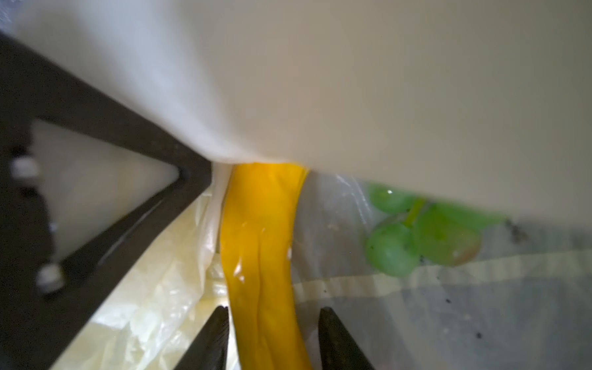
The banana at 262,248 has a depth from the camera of 0.101 meters.
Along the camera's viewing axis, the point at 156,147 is 0.071 meters out.
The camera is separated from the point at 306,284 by 0.116 meters.
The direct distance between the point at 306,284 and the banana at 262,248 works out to 0.034 meters.
